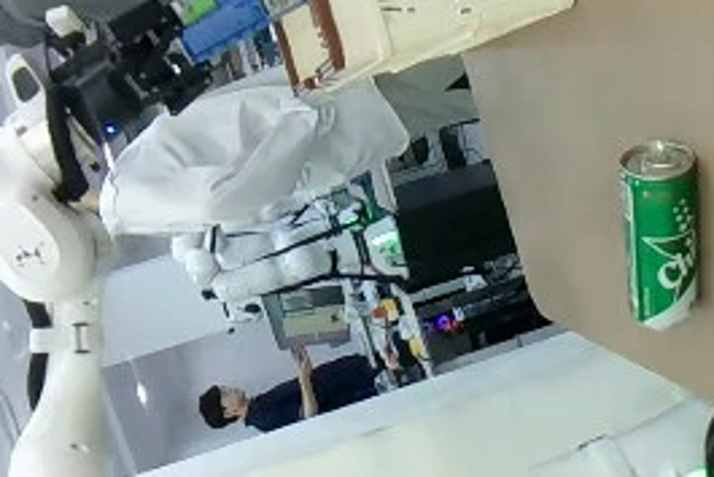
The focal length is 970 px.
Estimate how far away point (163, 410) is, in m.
4.769
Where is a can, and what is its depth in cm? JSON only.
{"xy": [661, 187], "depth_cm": 64.9}
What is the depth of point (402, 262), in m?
3.284
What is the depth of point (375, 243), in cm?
329.2
